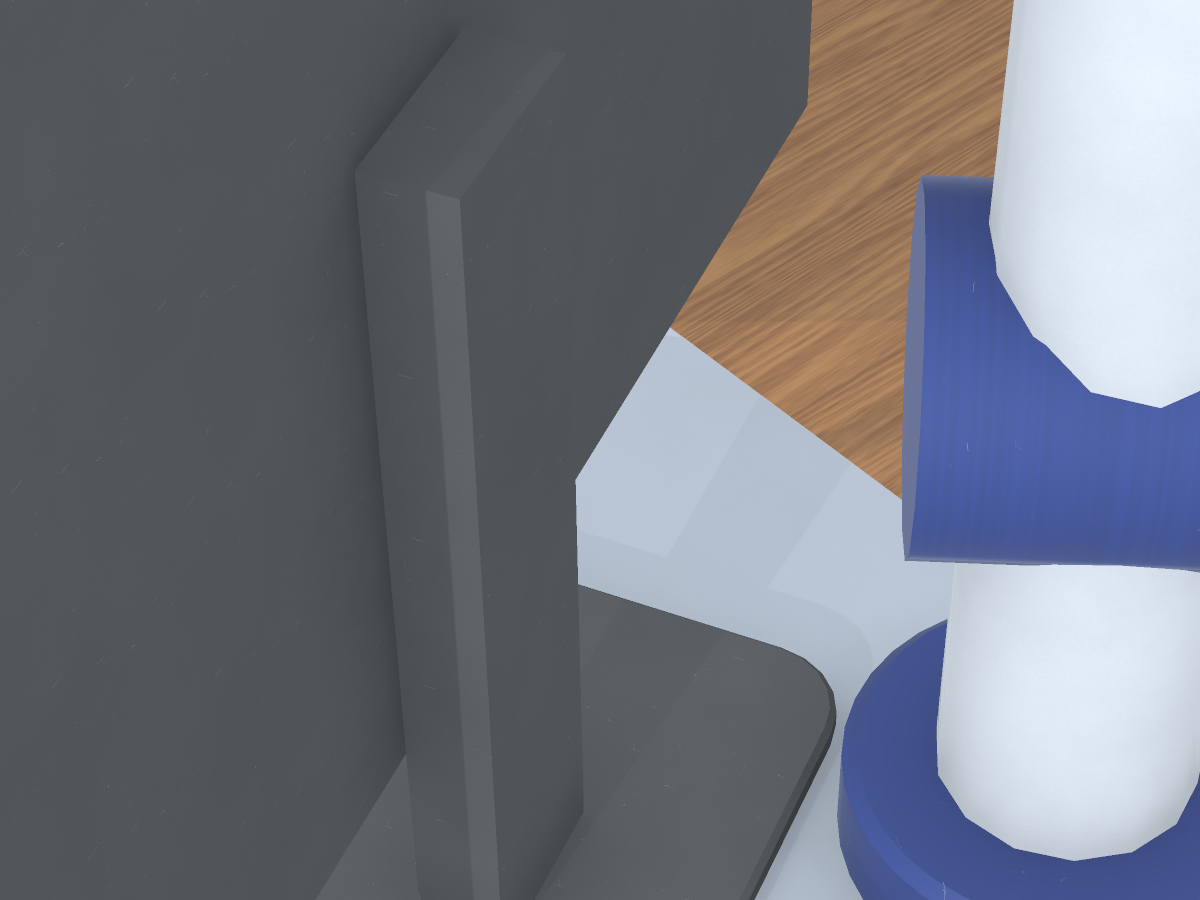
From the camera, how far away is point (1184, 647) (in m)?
0.767

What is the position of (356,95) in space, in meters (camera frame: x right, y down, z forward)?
(-0.052, -0.075, 0.640)

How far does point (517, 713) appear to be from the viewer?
778mm

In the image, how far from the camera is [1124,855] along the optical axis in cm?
81.9

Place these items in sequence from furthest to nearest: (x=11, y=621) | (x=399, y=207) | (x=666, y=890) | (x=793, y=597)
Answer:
(x=793, y=597) > (x=666, y=890) > (x=399, y=207) > (x=11, y=621)

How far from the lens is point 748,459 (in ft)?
3.214

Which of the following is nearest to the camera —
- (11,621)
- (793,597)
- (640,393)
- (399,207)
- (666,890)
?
(11,621)

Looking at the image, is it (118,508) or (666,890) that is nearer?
(118,508)

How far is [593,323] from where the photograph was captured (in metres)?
0.834

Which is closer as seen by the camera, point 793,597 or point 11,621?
point 11,621

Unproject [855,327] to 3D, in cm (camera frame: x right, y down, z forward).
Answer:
(20.0, -9.6, 236.1)

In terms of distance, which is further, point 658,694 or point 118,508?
point 658,694

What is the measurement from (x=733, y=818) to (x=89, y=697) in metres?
0.302

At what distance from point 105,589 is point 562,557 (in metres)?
0.204

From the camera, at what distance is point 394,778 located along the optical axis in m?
0.874

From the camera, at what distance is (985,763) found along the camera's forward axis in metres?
0.809

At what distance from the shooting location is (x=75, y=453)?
1.852ft

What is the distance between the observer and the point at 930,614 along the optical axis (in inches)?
36.63

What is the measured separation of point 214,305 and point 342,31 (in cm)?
6.6

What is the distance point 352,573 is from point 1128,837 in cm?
23.7

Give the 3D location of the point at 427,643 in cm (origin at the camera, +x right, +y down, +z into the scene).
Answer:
(-4.3, 4.8, 74.7)

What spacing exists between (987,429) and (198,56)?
22.3 cm

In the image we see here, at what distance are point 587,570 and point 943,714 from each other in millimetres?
159
